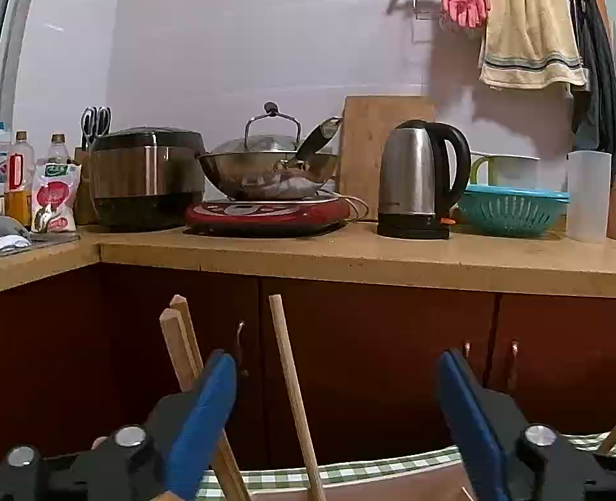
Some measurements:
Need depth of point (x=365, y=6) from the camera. 1.018 m.
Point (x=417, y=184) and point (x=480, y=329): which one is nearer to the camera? Point (x=480, y=329).
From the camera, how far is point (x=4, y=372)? 0.481 m.
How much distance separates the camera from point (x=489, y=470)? 0.066 m.
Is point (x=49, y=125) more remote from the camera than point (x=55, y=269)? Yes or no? Yes.
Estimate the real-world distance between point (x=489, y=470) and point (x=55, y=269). 0.716 m.
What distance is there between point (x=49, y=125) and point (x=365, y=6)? 1.084 m.
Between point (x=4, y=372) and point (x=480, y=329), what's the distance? 0.749 m.
